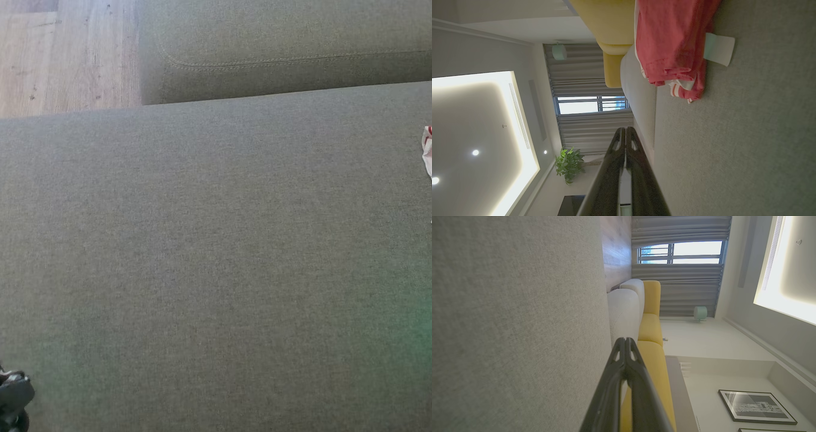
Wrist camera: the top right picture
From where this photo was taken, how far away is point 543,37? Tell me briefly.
In this image, the depth of point 543,37 is roughly 258.4 centimeters.
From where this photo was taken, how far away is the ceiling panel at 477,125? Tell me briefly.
In this image, the depth of the ceiling panel at 477,125 is roughly 203.7 centimeters.
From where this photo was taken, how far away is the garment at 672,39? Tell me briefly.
In this image, the depth of the garment at 672,39 is roughly 16.0 centimeters.
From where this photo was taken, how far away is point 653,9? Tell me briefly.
In this image, the depth of point 653,9 is roughly 18.1 centimeters.
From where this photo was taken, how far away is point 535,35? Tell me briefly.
In this image, the depth of point 535,35 is roughly 232.1 centimeters.
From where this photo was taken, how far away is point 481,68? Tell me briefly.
In this image, the depth of point 481,68 is roughly 201.1 centimeters.
